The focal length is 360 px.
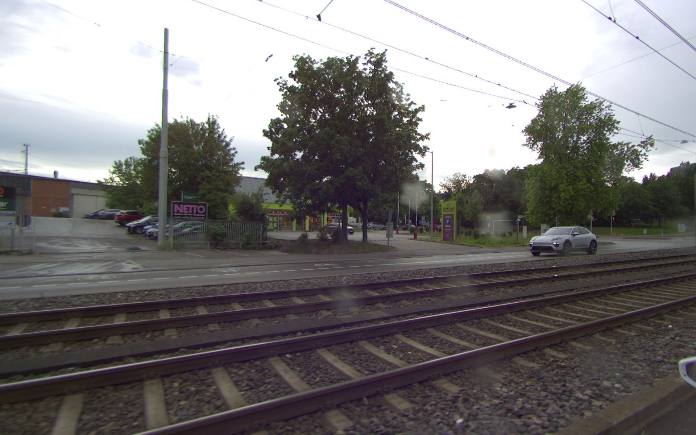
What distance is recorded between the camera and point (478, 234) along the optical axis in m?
36.0

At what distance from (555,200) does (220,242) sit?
108 ft

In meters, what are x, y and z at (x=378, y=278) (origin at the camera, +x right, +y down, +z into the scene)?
(0.79, 1.58, 9.98)

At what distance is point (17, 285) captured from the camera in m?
8.90

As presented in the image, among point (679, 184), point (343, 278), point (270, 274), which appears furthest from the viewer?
point (679, 184)

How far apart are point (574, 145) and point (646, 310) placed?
38.9m

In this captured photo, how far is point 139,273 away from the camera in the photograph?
11.8 metres

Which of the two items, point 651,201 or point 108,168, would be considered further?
point 651,201

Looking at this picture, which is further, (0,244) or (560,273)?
(0,244)

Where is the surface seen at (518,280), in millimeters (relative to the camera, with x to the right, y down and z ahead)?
(4723, 1626, 10046)

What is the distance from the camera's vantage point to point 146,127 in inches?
1597

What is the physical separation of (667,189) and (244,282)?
81.9 meters

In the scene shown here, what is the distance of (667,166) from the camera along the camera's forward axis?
7766 cm

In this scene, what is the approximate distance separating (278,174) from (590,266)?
50.9 feet

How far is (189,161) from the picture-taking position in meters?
35.3

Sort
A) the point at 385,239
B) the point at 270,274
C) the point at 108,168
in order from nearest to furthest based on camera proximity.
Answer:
the point at 270,274
the point at 385,239
the point at 108,168

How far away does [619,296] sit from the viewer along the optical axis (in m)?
8.45

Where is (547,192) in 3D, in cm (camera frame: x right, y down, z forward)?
(2114, -284, 3841)

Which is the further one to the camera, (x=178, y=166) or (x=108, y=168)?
(x=108, y=168)

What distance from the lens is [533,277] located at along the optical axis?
412 inches

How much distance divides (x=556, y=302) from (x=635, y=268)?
27.4 ft

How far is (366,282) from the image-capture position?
9.25 meters

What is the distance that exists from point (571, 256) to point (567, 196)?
79.9 feet
